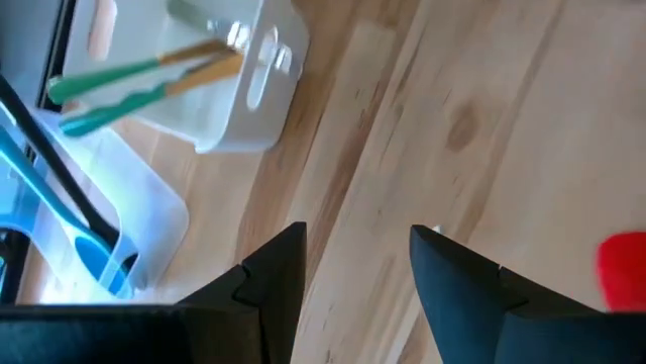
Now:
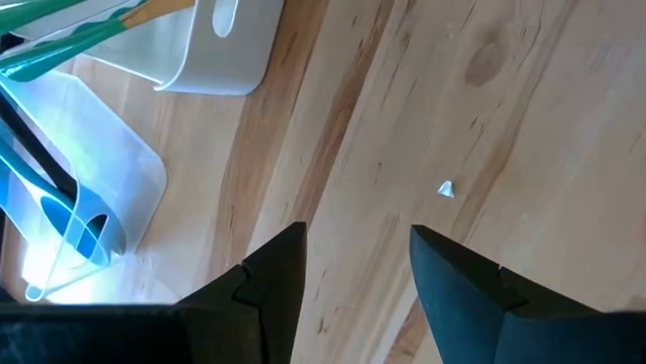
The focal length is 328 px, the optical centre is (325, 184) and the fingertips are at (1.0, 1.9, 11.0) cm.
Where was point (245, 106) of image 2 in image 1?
[263, 160]
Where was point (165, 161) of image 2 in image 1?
[188, 205]
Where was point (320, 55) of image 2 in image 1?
[328, 119]
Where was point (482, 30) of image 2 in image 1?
[460, 106]
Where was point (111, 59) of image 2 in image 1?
[153, 121]
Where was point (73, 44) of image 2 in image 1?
[122, 108]
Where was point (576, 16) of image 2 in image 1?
[528, 99]
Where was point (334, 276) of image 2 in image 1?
[340, 311]
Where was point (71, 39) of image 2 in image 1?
[121, 104]
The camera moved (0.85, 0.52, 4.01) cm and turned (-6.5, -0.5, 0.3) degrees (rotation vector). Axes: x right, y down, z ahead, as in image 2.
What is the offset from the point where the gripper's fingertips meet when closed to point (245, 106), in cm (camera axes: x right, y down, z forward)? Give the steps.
Match in image 1: (263, 160)
Lens distortion: small
Without the rotation = (263, 160) rotated by (6.5, 0.5, -0.3) degrees = (265, 123)
Disparity in x = 265 − 245 = 20 px
Pixels from centre = 265 − 325 = -60 px
Depth = (focal length × move right − pixels from centre × move ahead) / disparity = (328 × 0.85 − (-60) × 4.01) / 20 = (278.8 − (-240.6)) / 20 = 519.4 / 20 = 26.0 cm
Right of the camera = (x − centre x) × depth / focal length = (245 − 325) × 26.0 / 328 = -6.3 cm
Down from the camera = (y − centre y) × depth / focal length = (106 − 184) × 26.0 / 328 = -6.2 cm
From the fingertips = (right, down, depth) − fingertips = (-6.3, -6.2, 26.0) − (1.0, 1.9, 11.0) = (-7.3, -8.1, 15.0) cm
Would closing now pinch that exact spot? no
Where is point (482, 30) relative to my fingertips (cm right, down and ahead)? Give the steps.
Match in image 1: (460, 106)
Lens distortion: small
Without the rotation = (460, 106) rotated by (6.5, 0.5, -0.3) degrees = (468, 64)
Disparity in y = 64 − 30 = 34 px
Pixels from centre = 64 − 184 = -120 px
Depth = (focal length × move down − pixels from centre × move ahead) / disparity = (328 × 0.52 − (-120) × 4.01) / 34 = (170.56 − (-481.2)) / 34 = 651.76 / 34 = 19.2 cm
Right of the camera = (x − centre x) × depth / focal length = (482 − 325) × 19.2 / 328 = 9.2 cm
Down from the camera = (y − centre y) × depth / focal length = (30 − 184) × 19.2 / 328 = -9.0 cm
From the fingertips = (right, down, depth) − fingertips = (9.2, -9.0, 19.2) − (1.0, 1.9, 11.0) = (8.2, -10.9, 8.2) cm
Would closing now pinch that exact spot? no
